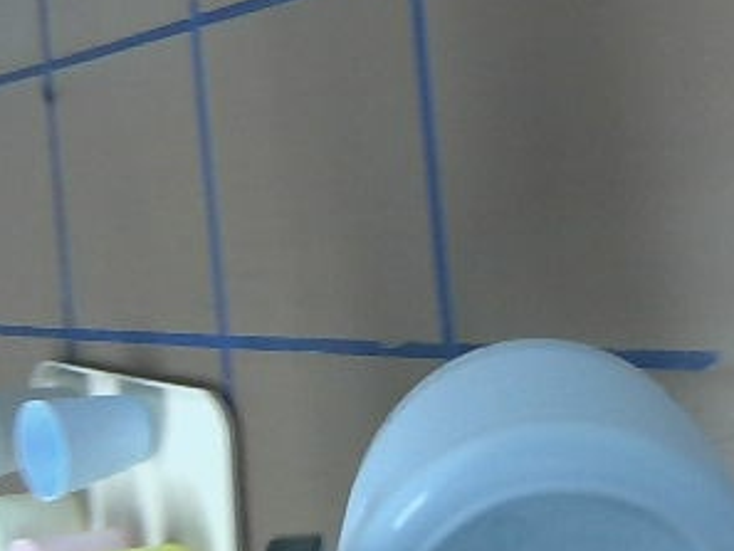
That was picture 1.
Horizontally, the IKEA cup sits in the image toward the left.
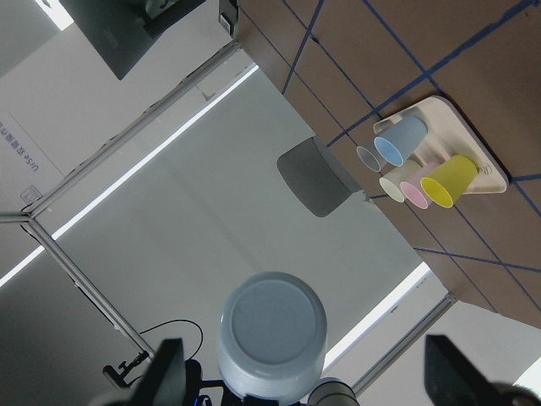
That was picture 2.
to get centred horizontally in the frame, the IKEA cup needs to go left.
